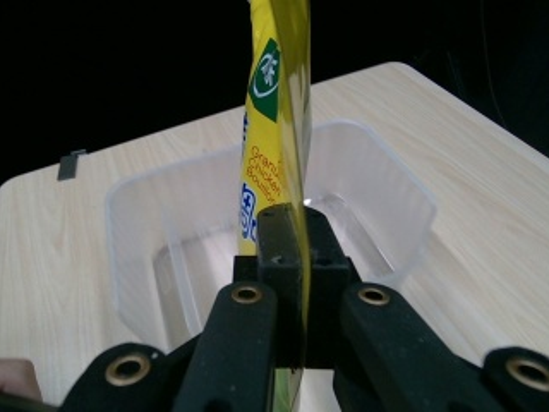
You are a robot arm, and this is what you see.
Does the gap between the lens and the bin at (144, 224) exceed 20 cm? yes
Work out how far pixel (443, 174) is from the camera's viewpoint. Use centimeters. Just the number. 43.0
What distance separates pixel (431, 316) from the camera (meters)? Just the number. 0.318
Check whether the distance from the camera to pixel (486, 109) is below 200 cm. yes
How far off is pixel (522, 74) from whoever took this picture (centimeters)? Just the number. 123.0
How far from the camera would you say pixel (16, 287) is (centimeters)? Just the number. 34.5
